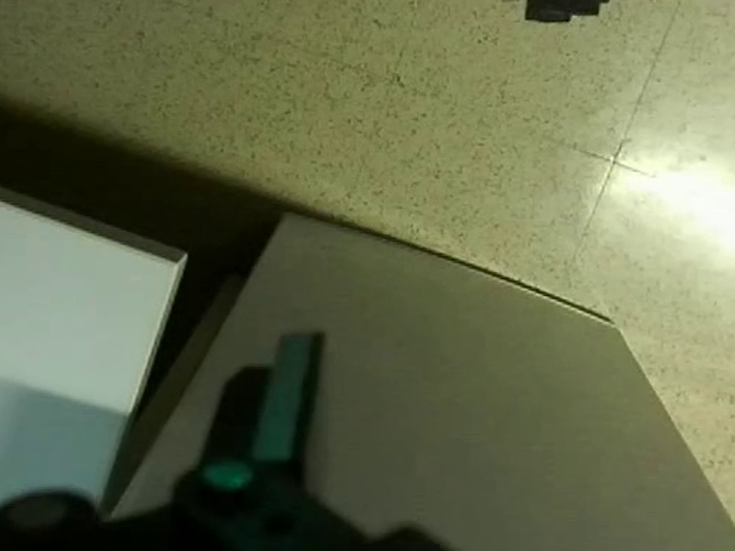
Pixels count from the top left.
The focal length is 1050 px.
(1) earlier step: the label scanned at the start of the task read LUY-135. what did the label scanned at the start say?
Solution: the label read LUY-135.
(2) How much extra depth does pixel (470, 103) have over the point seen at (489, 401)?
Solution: 0.43 metres behind.
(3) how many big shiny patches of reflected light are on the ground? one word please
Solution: one
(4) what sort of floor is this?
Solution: pale speckled tile floor
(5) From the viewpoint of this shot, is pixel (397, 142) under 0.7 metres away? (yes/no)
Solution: no
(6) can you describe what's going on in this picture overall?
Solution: it's a downward view with a big flat greyish panel in the middle and a pale white panel off to the left, with a dark gap between them. a blurry dark gripper with a teal-looking part pokes in from the bottom.
